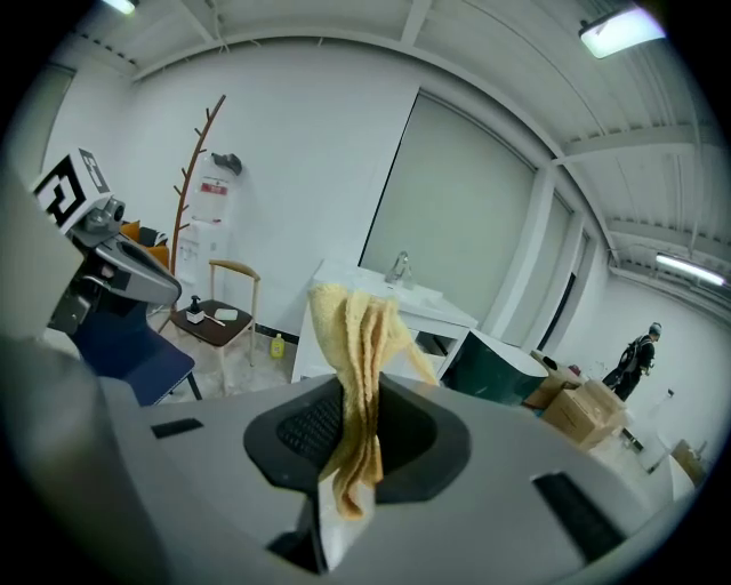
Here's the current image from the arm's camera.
<question>5 cm: is point (353, 363) farther than that from the camera?
A: No B: Yes</question>
<answer>B</answer>
<question>Is point (372, 198) more in the foreground than point (499, 331)?
A: No B: Yes</question>
<answer>B</answer>
<question>depth of point (507, 362)
A: 93.6 cm B: 155.9 cm</question>
<answer>A</answer>
<question>Is point (255, 235) nearer to the camera than point (501, 266), or the other way round?
A: point (501, 266) B: point (255, 235)</question>
<answer>B</answer>
<question>Camera distance of point (408, 203)?
A: 133.2 cm B: 206.2 cm C: 86.0 cm D: 55.5 cm</question>
<answer>A</answer>
